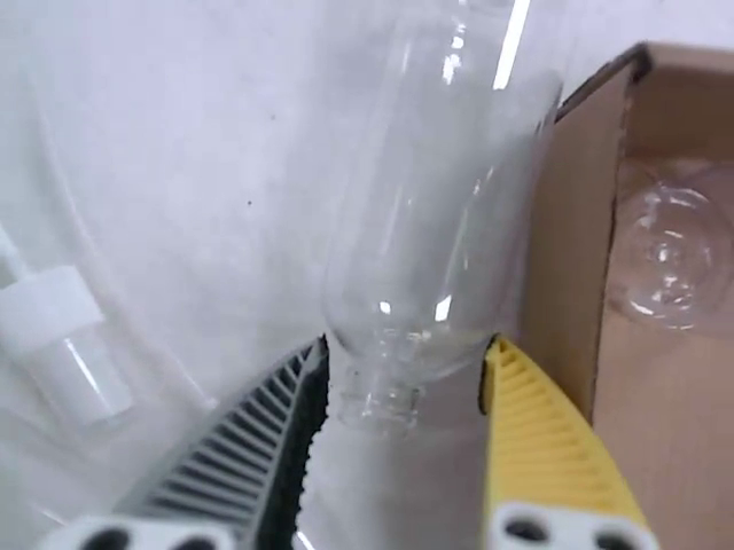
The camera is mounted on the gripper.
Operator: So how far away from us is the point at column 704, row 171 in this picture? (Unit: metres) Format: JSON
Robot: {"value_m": 0.151}
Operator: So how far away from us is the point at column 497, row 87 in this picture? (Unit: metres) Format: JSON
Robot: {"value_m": 0.154}
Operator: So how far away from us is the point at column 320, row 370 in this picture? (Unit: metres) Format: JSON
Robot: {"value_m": 0.118}
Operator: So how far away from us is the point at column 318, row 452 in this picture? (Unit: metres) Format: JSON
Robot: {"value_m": 0.141}
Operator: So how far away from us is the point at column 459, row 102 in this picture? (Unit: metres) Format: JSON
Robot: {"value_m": 0.153}
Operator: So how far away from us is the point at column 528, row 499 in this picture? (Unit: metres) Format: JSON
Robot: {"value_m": 0.081}
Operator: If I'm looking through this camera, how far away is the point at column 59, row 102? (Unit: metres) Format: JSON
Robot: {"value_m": 0.145}
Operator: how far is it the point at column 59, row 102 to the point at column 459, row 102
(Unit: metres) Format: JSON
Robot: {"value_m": 0.114}
